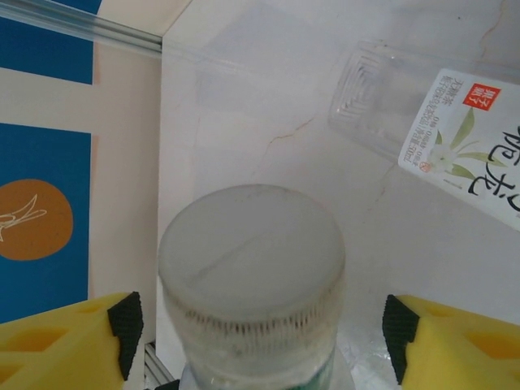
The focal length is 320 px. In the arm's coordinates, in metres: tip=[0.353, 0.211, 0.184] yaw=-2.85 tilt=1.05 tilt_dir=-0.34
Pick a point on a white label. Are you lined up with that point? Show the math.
White label: at (461, 146)
Going straight down, the gripper lands at: (489, 263)
Offset right in the picture ≈ 0.008 m (measured parallel to the ground, though from here the point appears left of the landing spot)
Offset up in the picture ≈ 0.064 m
Picture right, in the arm's axes = (cos(yaw), sin(yaw)) = (cos(-2.85), sin(-2.85)) = (-0.958, -0.287)
Picture up, in the arm's axes = (-sin(yaw), cos(yaw)) = (0.287, -0.958)
Move = offset right × picture right + offset up × picture up = 0.008 × (-0.958, -0.287) + 0.064 × (0.287, -0.958) = (0.011, -0.064) m
New position = tip + move = (0.353, 0.211) + (0.011, -0.064) = (0.364, 0.147) m
Distance to move = √(0.011² + (-0.064)²) = 0.065 m
Lined up (within 0.02 m)? 0.065 ≥ 0.02, so no
